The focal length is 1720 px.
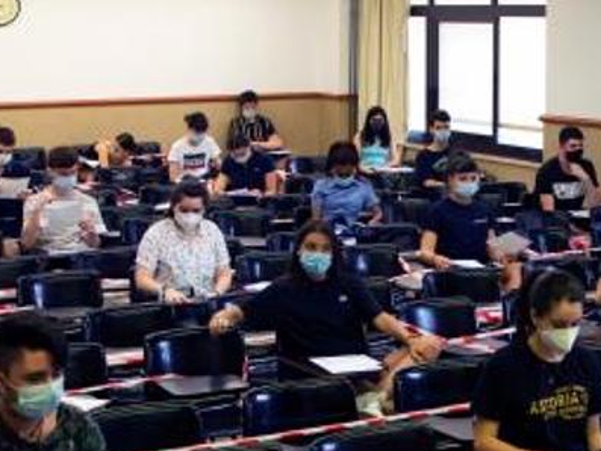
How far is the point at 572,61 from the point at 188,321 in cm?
775

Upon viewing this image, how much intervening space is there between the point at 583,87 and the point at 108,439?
10.4 meters

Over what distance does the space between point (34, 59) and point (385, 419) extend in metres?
14.0

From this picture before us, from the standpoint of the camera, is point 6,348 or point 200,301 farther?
point 200,301

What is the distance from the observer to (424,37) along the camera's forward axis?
64.7 ft

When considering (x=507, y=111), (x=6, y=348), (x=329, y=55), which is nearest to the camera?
(x=6, y=348)

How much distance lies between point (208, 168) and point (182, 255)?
715cm

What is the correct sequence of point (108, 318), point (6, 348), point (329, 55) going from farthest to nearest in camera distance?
point (329, 55) → point (108, 318) → point (6, 348)

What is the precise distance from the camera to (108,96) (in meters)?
20.5

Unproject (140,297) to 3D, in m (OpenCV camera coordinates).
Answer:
(-0.93, 0.42, 10.18)

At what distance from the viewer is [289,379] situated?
7.71m

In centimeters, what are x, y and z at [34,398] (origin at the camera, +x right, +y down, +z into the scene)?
(-70, 46, 465)

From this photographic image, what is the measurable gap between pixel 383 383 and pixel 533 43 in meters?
10.3

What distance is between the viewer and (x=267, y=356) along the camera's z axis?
8362 mm

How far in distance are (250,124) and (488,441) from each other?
14.3 m

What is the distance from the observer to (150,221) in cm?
1228

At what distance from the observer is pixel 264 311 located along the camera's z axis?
25.5 ft

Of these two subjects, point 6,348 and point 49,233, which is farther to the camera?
point 49,233

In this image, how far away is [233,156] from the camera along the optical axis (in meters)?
17.0

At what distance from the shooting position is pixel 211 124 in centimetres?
2124

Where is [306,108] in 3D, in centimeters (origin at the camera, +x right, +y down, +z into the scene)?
(9, -145, 2162)

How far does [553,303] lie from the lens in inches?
230
